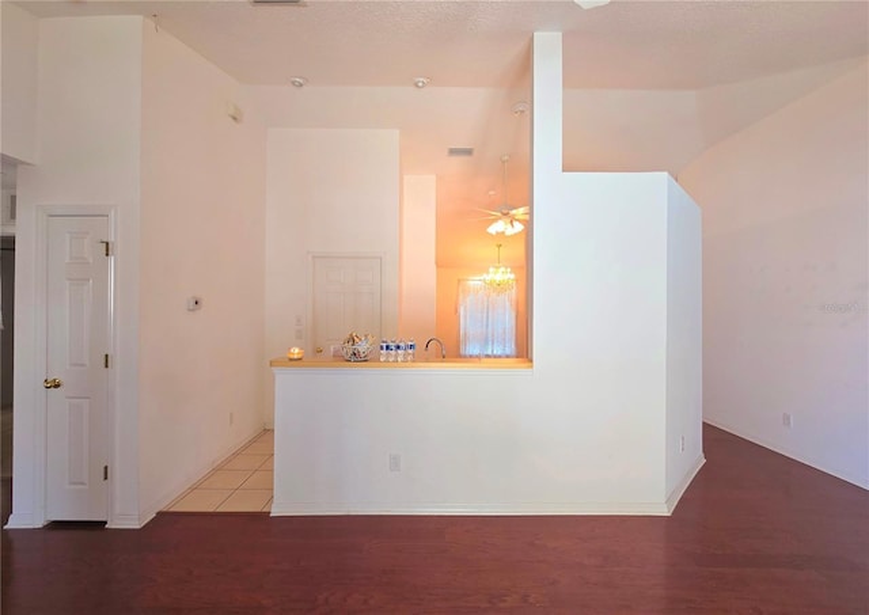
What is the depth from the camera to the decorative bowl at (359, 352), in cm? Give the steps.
Edge pixels: (341, 349), (372, 349)
Actual size across the view: about 22.4 cm
Size in pixels = 372 - 341 = 31 px
Focal length: about 390 px
Depth = focal length * actual size / size in pixels = 390 * 22.4 / 31 = 281.8 cm
